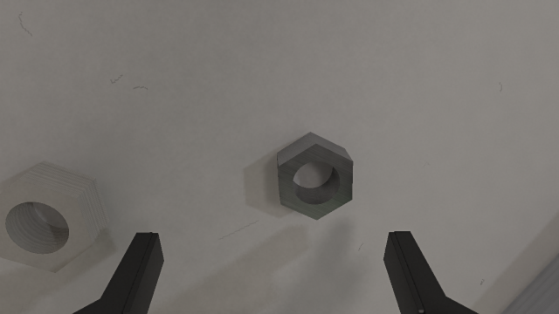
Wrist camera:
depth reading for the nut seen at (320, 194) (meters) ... 0.14
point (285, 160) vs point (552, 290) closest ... point (285, 160)
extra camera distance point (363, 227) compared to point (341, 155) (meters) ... 0.03
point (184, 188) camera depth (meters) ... 0.15
